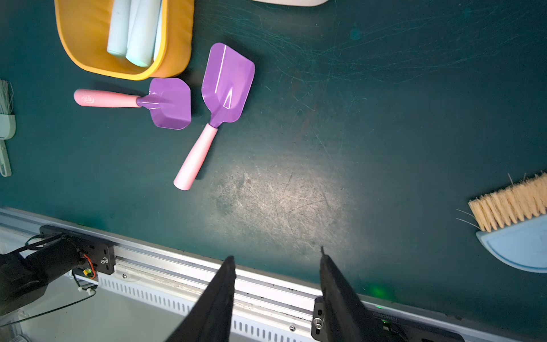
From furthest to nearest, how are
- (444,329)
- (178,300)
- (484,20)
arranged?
(178,300) → (444,329) → (484,20)

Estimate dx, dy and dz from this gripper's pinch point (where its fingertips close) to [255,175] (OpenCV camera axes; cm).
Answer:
(-2.9, -3.1, 19.6)

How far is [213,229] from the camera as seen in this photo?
328 millimetres

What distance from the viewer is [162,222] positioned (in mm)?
352

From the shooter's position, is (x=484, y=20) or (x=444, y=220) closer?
(x=484, y=20)

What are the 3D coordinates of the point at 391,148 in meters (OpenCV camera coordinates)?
(0.147, -0.015, 0.239)

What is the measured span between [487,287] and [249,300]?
336 millimetres

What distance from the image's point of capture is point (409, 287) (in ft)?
0.877

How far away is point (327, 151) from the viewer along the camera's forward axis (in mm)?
258

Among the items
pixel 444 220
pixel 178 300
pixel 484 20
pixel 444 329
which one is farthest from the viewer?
pixel 178 300

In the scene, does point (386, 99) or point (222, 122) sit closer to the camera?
point (386, 99)

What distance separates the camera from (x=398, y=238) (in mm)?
258

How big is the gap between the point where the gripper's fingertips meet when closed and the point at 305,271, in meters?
0.239

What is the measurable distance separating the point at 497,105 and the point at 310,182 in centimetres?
21.8

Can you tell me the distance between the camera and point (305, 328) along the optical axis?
31.0cm

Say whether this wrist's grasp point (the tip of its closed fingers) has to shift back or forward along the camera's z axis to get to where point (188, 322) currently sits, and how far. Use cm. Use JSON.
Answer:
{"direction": "back", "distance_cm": 3.6}

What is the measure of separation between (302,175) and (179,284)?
31.5cm

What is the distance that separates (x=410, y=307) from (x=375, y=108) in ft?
0.869

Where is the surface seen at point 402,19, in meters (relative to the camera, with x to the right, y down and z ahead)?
(0.143, -0.147, 0.213)

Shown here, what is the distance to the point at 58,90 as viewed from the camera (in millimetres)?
350

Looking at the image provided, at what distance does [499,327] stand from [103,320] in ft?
2.430

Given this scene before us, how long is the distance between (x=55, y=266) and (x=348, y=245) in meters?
0.539

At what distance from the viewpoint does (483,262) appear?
23.9 centimetres

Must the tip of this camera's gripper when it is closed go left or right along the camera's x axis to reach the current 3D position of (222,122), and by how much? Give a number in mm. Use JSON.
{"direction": "left", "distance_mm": 76}

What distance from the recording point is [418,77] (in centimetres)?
21.9

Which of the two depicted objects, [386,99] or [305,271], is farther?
[305,271]

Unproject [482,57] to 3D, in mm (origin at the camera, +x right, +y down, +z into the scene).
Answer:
(221, -102, 203)
